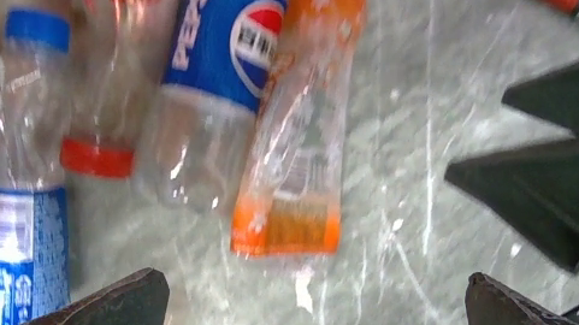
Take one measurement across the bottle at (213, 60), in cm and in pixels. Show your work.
Real size ≈ 5.4 cm
Endpoints: (173, 49), (267, 76)
Size in pixels = √((267 - 173)² + (76 - 49)²) = 98 px
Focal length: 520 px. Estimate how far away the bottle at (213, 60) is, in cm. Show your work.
Depth = focal length · real size / size in pixels = 520 · 5.4 / 98 = 28.7 cm
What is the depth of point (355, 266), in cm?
38.2
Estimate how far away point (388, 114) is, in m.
0.378
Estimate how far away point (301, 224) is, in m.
0.331
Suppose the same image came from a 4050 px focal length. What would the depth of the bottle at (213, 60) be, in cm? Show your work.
Depth = focal length · real size / size in pixels = 4050 · 5.4 / 98 = 223.2 cm
